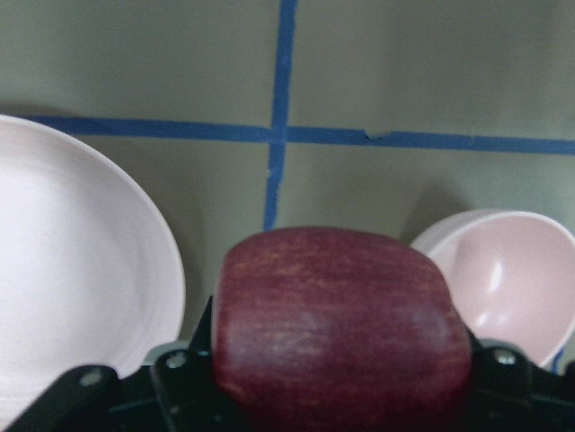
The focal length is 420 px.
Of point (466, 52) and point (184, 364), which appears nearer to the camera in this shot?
point (184, 364)

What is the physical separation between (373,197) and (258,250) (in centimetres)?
16.2

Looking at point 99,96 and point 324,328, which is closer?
point 324,328

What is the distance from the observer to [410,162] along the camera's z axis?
0.891ft

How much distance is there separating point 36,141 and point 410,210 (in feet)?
0.733

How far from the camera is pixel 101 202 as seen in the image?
238 mm

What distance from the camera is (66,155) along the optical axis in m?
0.221

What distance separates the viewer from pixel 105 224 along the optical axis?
0.805ft

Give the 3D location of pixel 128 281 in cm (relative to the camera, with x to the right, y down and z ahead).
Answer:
(-10.3, 4.1, 26.0)

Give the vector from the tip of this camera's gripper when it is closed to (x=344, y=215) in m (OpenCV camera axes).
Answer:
(0.021, -0.038, 0.116)

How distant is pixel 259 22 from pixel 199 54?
1.50 inches

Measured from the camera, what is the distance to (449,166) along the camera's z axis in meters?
0.277

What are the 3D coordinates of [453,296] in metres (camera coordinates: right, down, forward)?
(0.111, 0.057, 0.295)

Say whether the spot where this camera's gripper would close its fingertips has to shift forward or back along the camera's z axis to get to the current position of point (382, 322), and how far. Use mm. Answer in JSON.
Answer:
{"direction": "back", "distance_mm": 52}

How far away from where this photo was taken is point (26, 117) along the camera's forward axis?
9.08 inches

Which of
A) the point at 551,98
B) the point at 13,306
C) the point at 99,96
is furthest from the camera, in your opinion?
the point at 551,98

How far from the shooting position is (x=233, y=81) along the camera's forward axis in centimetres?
24.2

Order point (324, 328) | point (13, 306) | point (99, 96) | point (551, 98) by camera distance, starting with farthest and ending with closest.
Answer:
point (551, 98)
point (13, 306)
point (99, 96)
point (324, 328)

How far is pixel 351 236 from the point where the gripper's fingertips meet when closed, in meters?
0.044

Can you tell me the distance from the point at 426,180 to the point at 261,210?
11.0 cm

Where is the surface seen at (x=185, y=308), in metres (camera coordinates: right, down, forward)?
(-0.072, 0.061, 0.276)

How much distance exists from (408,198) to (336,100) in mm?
81

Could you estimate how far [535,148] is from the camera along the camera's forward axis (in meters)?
0.282

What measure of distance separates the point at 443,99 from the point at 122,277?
22.8 centimetres

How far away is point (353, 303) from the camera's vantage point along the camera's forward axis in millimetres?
109

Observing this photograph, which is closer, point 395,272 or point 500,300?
point 395,272

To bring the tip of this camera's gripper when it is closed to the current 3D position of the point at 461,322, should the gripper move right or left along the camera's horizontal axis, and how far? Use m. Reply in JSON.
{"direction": "right", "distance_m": 0.035}
